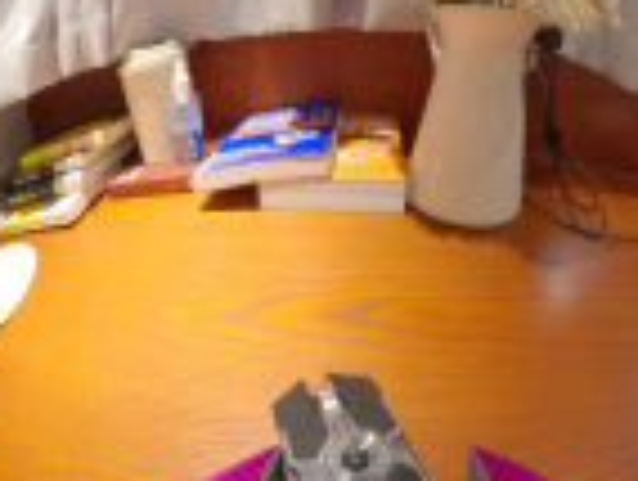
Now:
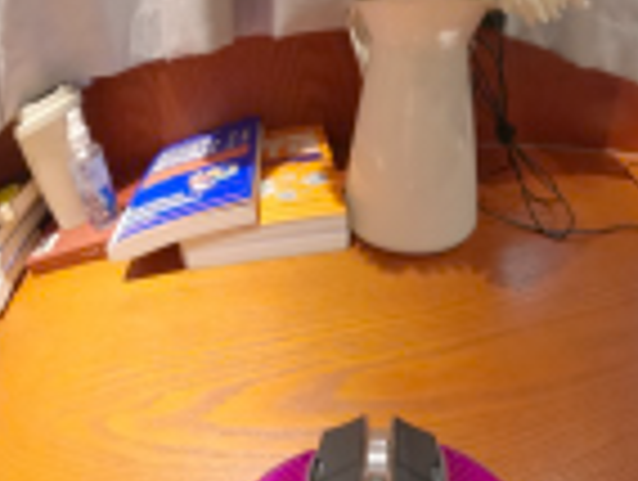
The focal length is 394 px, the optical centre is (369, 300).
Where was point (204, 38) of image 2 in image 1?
[307, 19]
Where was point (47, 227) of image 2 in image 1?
[131, 160]
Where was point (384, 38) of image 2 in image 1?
[453, 38]
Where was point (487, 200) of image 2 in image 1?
[534, 197]
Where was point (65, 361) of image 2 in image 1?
[131, 263]
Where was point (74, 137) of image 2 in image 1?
[177, 83]
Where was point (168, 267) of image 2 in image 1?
[243, 204]
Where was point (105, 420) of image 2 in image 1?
[160, 309]
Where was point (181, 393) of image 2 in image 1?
[236, 296]
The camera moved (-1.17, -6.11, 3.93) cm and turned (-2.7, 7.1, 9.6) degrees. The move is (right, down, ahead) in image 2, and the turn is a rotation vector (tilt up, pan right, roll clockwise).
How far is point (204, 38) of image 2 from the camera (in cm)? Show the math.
In image 1: (307, 19)
Lens distortion: too large to triangulate
Estimated depth ~ 23.6 cm
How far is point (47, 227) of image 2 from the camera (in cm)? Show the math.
In image 1: (131, 160)
Lens distortion: too large to triangulate
Estimated depth ~ 36.7 cm
